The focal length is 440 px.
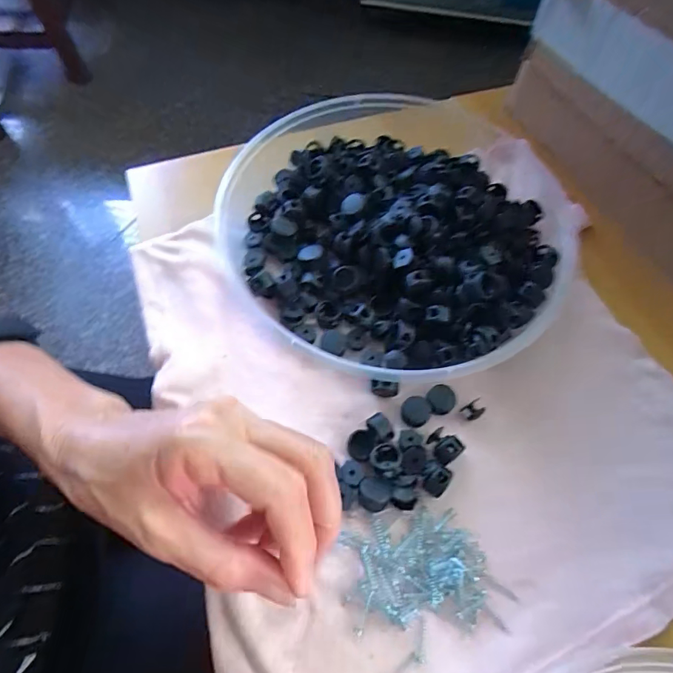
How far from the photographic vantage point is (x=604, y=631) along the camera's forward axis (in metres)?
0.214

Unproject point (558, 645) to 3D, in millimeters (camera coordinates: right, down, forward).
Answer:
(107, 149, 212)

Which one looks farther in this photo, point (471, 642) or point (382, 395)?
point (382, 395)

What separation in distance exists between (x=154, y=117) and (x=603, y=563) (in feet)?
4.329

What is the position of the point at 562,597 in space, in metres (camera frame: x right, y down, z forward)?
(0.115, 0.133, 0.223)

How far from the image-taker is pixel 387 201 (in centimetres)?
29.9

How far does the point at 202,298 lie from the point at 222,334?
0.031 metres

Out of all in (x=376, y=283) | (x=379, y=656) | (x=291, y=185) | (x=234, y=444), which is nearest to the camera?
(x=234, y=444)

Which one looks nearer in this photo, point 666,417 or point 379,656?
point 379,656

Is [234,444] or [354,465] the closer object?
[234,444]

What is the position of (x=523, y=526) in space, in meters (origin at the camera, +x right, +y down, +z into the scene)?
(0.103, 0.105, 0.241)

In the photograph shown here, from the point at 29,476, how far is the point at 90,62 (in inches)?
49.89

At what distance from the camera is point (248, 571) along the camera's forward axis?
0.173 meters

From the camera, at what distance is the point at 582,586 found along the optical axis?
22.6cm

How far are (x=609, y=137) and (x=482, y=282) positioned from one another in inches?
7.07

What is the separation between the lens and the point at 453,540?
0.229 metres

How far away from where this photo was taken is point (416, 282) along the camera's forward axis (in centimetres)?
26.9

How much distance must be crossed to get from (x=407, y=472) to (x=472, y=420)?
0.176ft

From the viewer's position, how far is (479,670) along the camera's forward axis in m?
0.209

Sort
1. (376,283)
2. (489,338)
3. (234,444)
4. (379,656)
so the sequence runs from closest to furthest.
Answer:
(234,444) < (379,656) < (489,338) < (376,283)

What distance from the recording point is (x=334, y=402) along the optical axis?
26.9 cm

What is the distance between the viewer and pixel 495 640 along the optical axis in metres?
0.214

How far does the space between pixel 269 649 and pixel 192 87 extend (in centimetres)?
123.5
